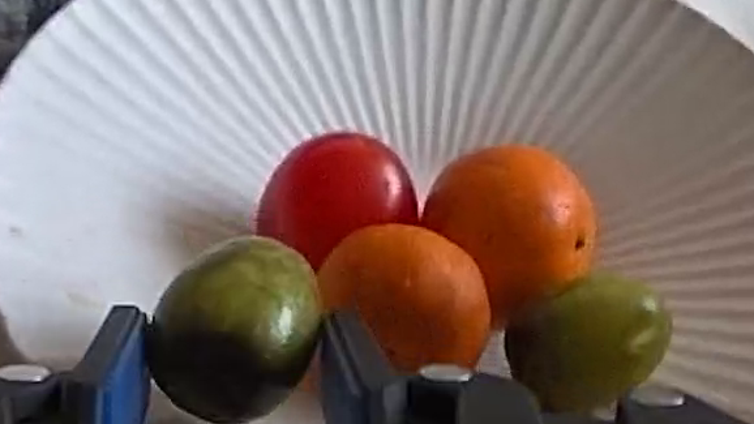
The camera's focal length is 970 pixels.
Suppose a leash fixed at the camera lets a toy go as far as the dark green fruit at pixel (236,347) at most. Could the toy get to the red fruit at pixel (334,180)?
No

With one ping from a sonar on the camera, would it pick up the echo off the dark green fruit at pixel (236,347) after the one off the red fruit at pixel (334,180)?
No

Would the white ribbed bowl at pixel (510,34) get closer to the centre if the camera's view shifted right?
Yes

